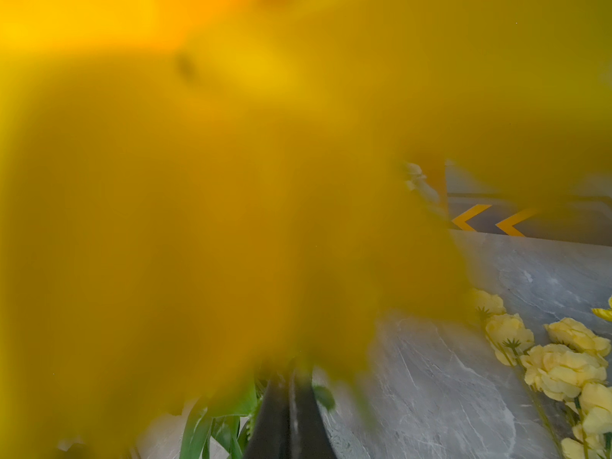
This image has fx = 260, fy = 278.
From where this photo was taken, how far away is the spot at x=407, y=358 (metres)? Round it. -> 0.45m
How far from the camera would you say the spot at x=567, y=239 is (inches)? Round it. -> 20in
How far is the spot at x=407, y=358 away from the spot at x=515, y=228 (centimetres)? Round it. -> 36cm
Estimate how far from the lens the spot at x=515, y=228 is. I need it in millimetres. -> 568mm
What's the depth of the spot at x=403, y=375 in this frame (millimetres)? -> 429mm
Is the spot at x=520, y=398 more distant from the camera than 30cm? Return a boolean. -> true
